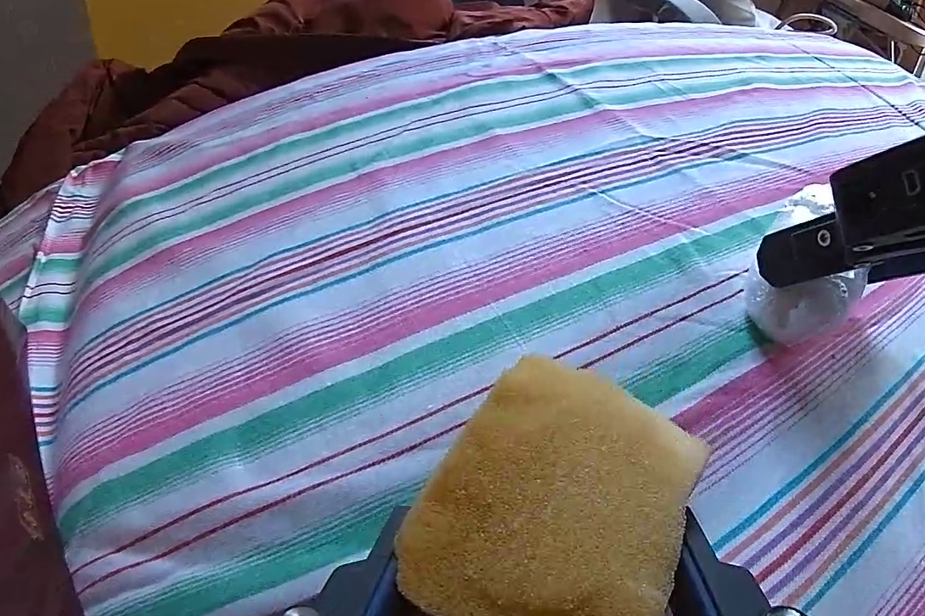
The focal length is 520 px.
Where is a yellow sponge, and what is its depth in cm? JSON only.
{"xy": [540, 542], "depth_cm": 9.5}
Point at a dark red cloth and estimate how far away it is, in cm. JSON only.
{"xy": [356, 18], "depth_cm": 37.8}
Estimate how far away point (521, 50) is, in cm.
33.4
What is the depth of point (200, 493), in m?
0.129
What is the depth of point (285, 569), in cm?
12.0
